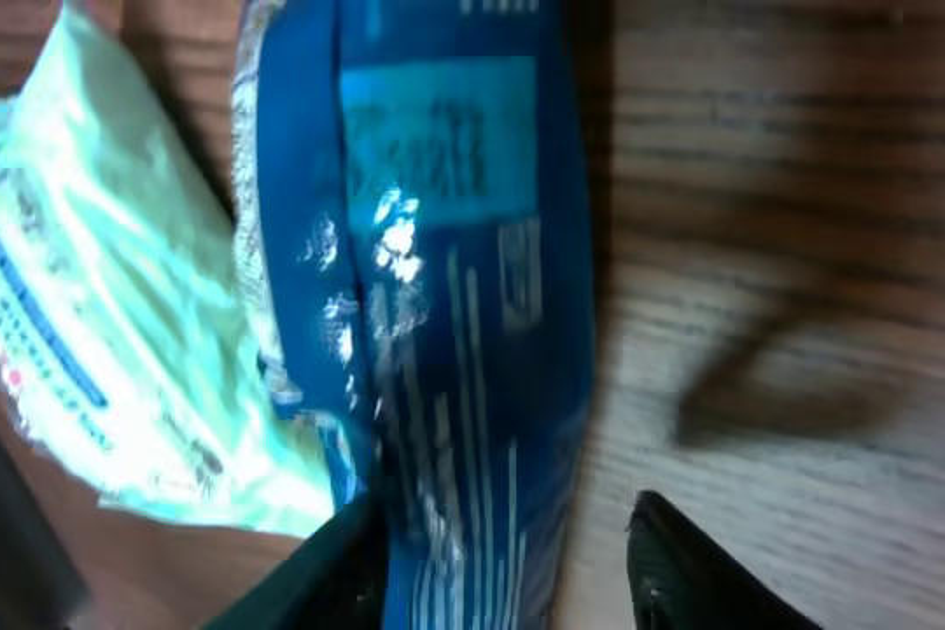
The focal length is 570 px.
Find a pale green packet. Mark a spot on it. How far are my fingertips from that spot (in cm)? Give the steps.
Where the fingertips would meet: pixel (504, 521), depth ≈ 9.5 cm
Pale green packet: pixel (93, 265), depth ≈ 11.2 cm
Forward = object depth - fingertip depth = 11.2 - 9.5 = 1.7 cm
Right of the fingertips ≈ -8.2 cm
Down from the fingertips ≈ -4.4 cm
Total distance = sqrt(forward^2 + right^2 + down^2) = sqrt(1.7^2 + (-8.2)^2 + (-4.4)^2) = 9.5 cm
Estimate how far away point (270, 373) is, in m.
0.080
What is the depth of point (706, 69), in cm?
7.6
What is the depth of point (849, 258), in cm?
7.8
